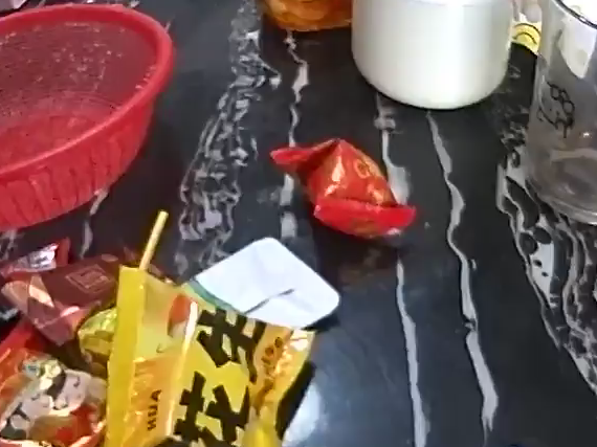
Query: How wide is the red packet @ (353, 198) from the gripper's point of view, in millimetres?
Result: ~54 mm
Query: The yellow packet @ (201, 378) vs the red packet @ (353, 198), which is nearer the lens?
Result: The yellow packet
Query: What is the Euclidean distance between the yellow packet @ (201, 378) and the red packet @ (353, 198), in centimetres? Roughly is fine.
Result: ~11 cm
